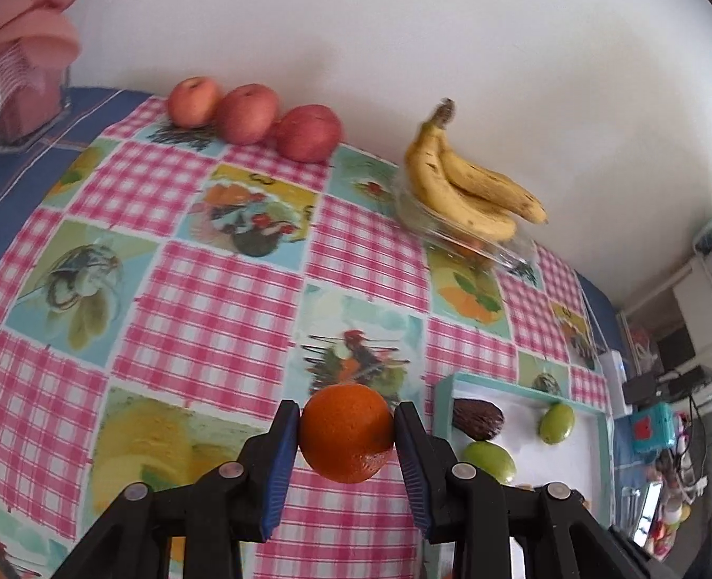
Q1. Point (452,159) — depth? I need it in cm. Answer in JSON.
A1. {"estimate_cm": 33.4}

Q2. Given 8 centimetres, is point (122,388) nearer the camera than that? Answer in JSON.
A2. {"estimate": false}

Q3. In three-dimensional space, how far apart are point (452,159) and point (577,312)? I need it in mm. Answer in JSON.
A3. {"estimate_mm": 366}

